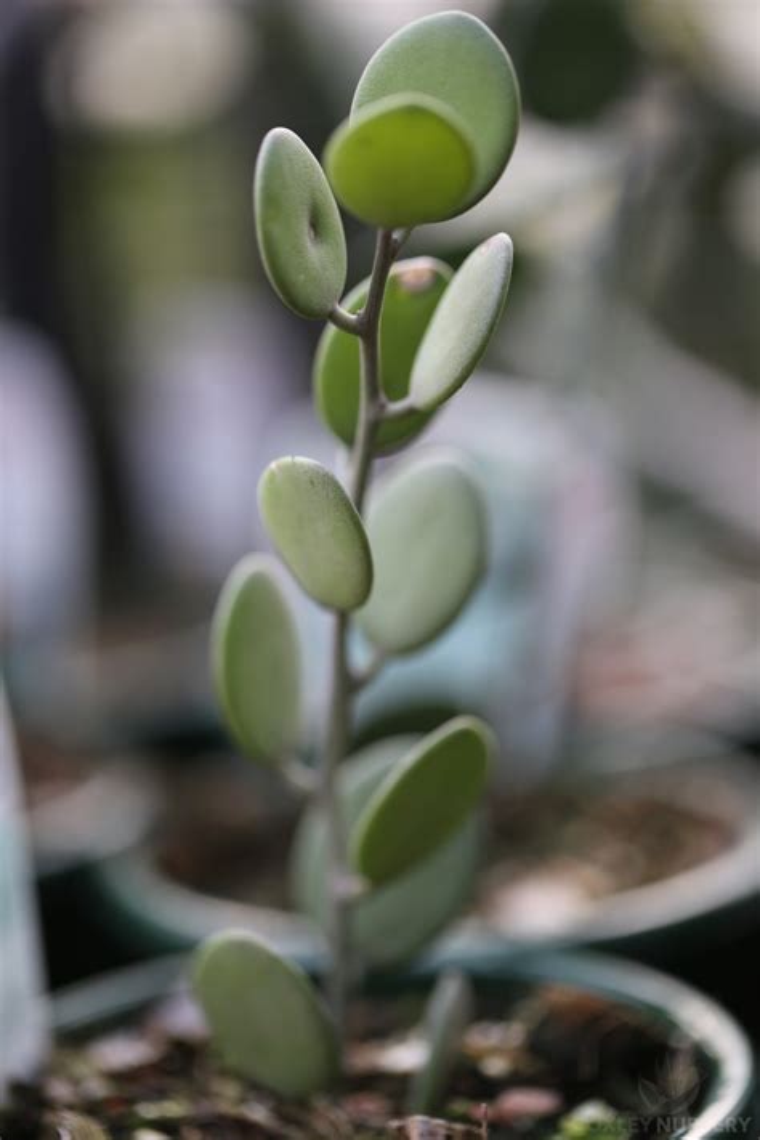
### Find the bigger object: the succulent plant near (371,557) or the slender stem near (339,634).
The succulent plant, I'd say.

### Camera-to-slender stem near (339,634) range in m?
Close to 0.374 m.

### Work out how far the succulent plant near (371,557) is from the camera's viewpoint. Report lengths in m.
Approximately 0.344 m.

